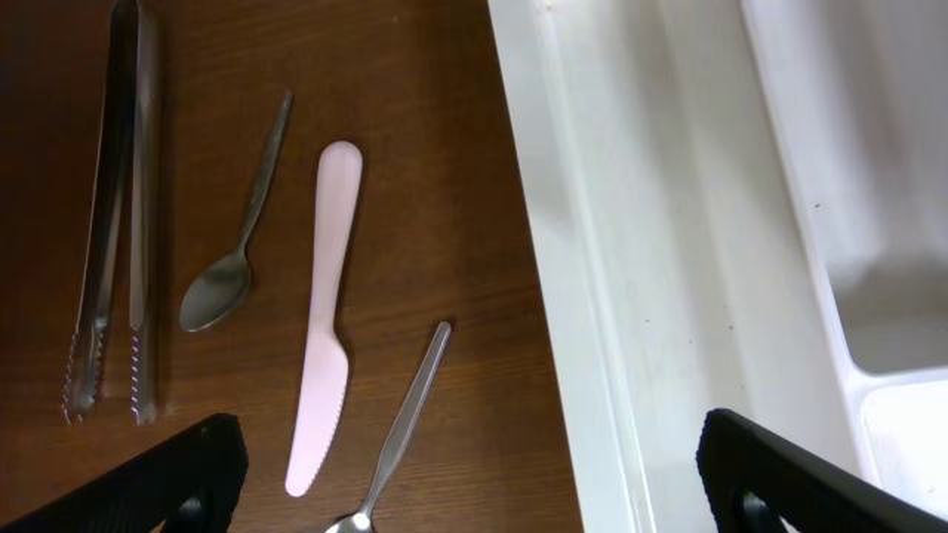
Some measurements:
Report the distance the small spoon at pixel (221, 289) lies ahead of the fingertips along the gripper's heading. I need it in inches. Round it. Roughly 6 inches
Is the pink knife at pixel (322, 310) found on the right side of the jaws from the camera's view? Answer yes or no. No
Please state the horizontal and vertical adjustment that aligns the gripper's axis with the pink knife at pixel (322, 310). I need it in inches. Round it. 3 inches to the left, then 2 inches down
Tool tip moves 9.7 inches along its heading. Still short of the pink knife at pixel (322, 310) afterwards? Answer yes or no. No
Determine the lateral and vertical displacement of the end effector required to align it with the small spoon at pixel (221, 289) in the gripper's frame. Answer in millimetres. 134 millimetres to the left, then 49 millimetres down
